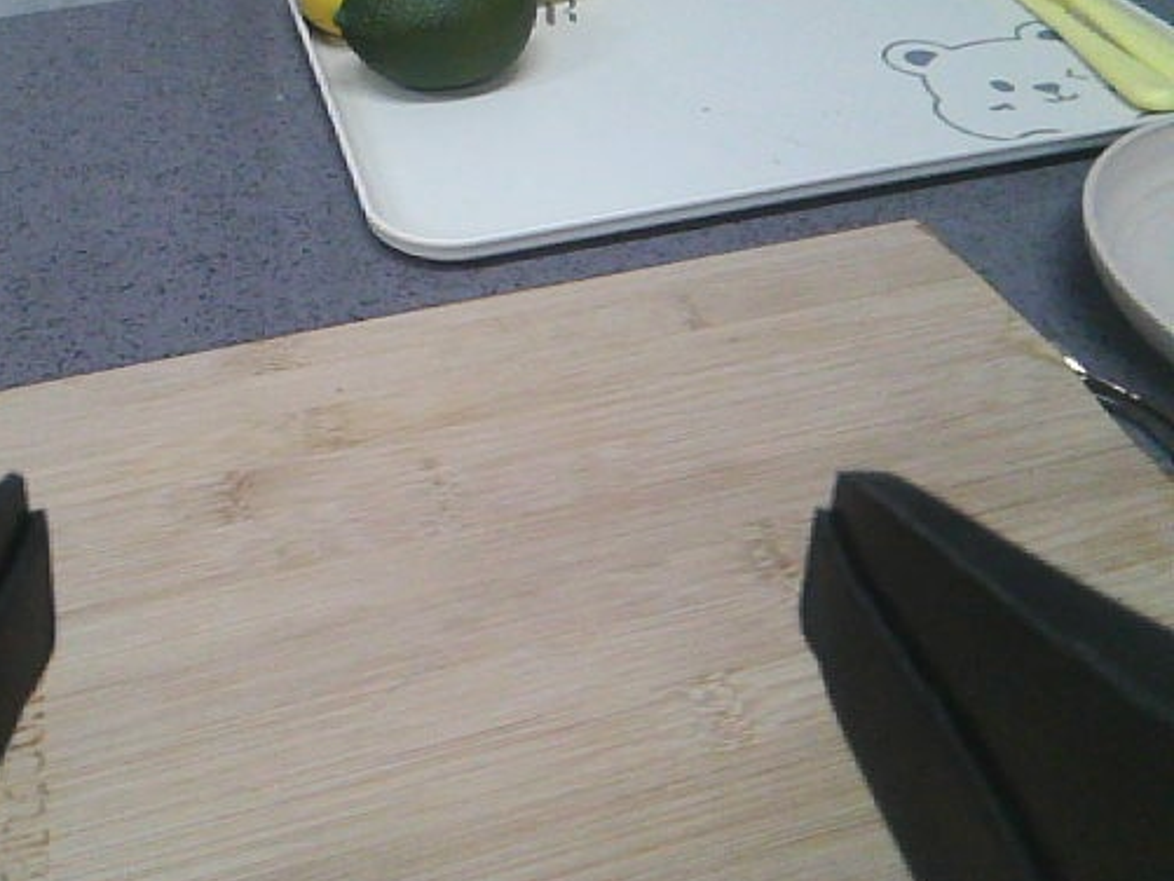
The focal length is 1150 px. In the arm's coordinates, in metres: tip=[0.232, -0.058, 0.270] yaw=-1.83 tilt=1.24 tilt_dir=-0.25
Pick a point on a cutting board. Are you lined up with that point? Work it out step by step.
Cutting board: at (427, 586)
Going straight down, the gripper lands: below the picture
Gap right in the picture ≈ 0.006 m
Gap up in the picture ≈ 0.105 m
Picture right, in the arm's axes = (cos(yaw), sin(yaw)) = (cos(-1.83), sin(-1.83)) = (-0.256, -0.967)
Picture up, in the arm's axes = (-sin(yaw), cos(yaw)) = (0.967, -0.256)
Move = gap right × picture right + gap up × picture up = 0.006 × (-0.256, -0.967) + 0.105 × (0.967, -0.256) = (0.100, -0.033) m
Target = tip + move = (0.232, -0.058) + (0.100, -0.033) = (0.332, -0.091) m
Length of the move = √(0.100² + (-0.033)²) = 0.105 m
Lined up (within 0.02 m)? 0.105 ≥ 0.02, so no
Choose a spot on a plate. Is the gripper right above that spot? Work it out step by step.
Plate: at (1130, 183)
Going straight down, the gripper lands: below the picture
Gap right in the picture ≈ 0.254 m
Gap up in the picture ≈ 0.273 m
Picture right, in the arm's axes = (cos(yaw), sin(yaw)) = (cos(-1.83), sin(-1.83)) = (-0.256, -0.967)
Picture up, in the arm's axes = (-sin(yaw), cos(yaw)) = (0.967, -0.256)
Move = gap right × picture right + gap up × picture up = 0.254 × (-0.256, -0.967) + 0.273 × (0.967, -0.256) = (0.199, -0.316) m
Target = tip + move = (0.232, -0.058) + (0.199, -0.316) = (0.431, -0.374) m
Length of the move = √(0.199² + (-0.316)²) = 0.373 m
Lined up (within 0.02 m)? 0.373 ≥ 0.02, so no
